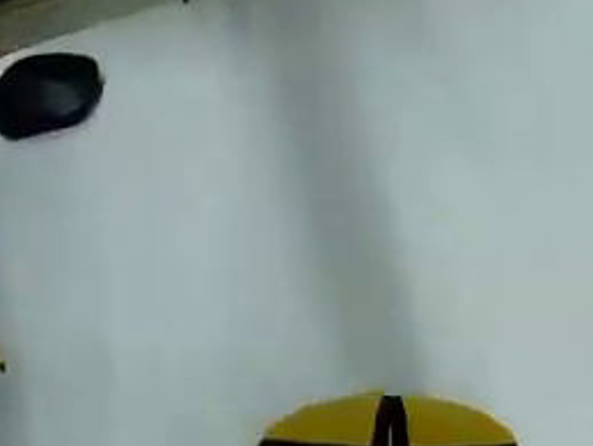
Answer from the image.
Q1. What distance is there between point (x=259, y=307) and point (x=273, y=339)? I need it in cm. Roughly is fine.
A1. About 2 cm

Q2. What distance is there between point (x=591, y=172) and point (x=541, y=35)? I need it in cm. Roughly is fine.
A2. About 13 cm

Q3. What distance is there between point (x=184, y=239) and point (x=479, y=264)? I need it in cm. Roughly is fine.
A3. About 17 cm

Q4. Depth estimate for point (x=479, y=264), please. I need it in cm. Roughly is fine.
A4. About 25 cm

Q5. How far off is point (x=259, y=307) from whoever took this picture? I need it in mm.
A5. About 256 mm

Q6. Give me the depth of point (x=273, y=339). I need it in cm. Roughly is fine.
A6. About 25 cm

